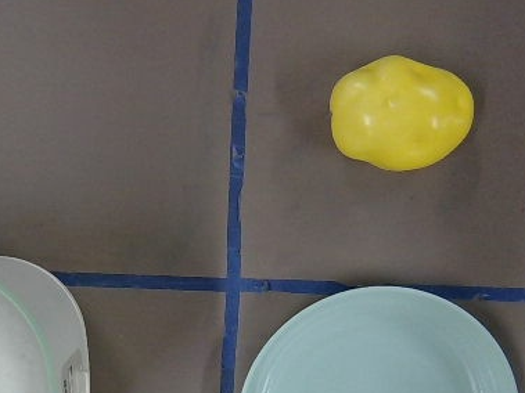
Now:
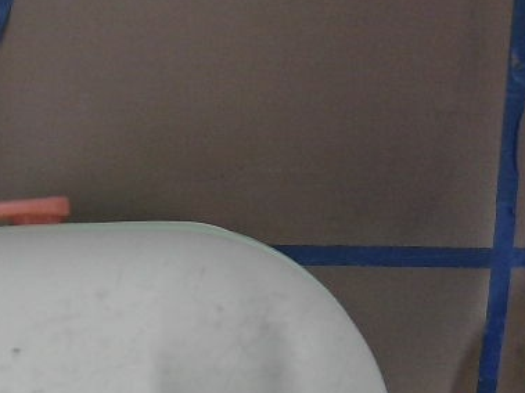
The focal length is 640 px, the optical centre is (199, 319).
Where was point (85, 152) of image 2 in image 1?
out of view
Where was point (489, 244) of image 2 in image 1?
[224, 275]
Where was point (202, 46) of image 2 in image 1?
[26, 138]
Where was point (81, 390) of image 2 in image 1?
out of view
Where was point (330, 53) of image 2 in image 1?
[111, 145]
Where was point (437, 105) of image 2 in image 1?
[183, 181]
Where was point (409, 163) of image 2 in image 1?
[166, 219]
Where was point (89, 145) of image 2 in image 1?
out of view
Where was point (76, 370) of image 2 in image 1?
out of view
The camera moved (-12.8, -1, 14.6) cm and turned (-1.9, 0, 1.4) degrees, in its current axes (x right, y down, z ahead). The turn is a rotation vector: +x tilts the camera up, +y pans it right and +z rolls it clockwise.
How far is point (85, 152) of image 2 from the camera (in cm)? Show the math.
Same point in image 1: out of view, so can't triangulate
Estimated depth ≈ 31.5 cm
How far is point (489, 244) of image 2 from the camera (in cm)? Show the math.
Same point in image 1: (224, 275)
Lens distortion: small
Corrected for the turn = (224, 275) rotated by (1.9, 0, -1.4) degrees = (223, 253)
Parallax in x = 223 - 489 = -266 px
Pixels from centre = 223 - 199 = 24 px
Depth = (focal length · move right - pixels from centre · move ahead) / parallax = (640 · (-12.8) - 24 · 14.6) / (-266) = (-8192 - 350.4) / (-266) = -8542.4 / (-266) = 32.1 cm
